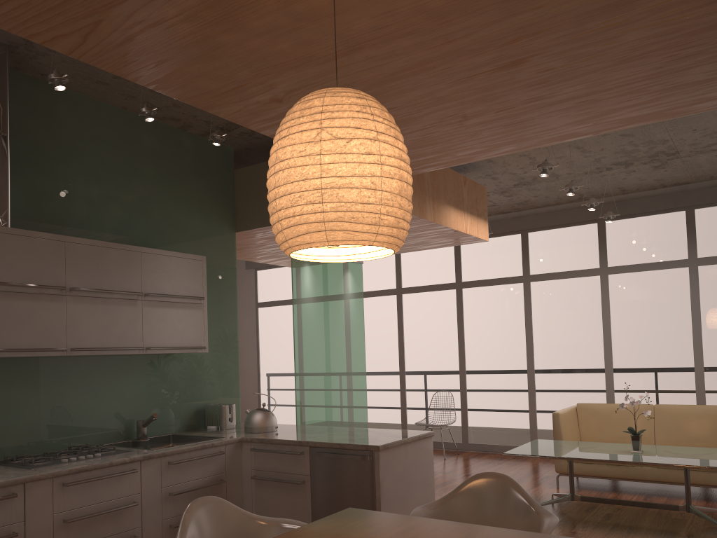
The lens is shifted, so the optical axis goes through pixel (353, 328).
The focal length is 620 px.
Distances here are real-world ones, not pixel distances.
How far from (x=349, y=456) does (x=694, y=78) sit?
285cm

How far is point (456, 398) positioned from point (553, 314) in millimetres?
1888

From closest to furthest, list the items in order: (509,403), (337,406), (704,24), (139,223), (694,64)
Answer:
1. (704,24)
2. (694,64)
3. (139,223)
4. (337,406)
5. (509,403)

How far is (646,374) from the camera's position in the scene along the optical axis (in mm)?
7715

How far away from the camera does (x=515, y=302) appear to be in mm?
8670

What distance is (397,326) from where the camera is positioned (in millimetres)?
9742

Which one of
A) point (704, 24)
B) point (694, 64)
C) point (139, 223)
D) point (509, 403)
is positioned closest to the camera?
point (704, 24)

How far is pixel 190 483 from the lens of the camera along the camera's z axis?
415 centimetres

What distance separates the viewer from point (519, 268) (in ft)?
28.4

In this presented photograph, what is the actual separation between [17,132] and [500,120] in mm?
3066

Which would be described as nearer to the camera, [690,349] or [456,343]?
[690,349]

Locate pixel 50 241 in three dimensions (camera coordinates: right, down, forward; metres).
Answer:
(-1.85, -0.53, 3.76)

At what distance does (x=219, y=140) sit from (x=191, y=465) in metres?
2.22

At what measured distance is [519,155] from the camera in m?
6.16

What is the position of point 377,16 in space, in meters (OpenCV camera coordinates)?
(0.09, -1.22, 2.42)

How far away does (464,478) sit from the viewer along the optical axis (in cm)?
717

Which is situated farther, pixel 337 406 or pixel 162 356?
pixel 337 406

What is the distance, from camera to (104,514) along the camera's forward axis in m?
3.61

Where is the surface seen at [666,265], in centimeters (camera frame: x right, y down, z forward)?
(385, -79, 760)

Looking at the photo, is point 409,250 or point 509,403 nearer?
point 409,250

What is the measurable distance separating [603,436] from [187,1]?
20.0ft

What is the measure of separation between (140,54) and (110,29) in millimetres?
213

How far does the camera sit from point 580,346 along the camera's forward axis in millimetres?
8167
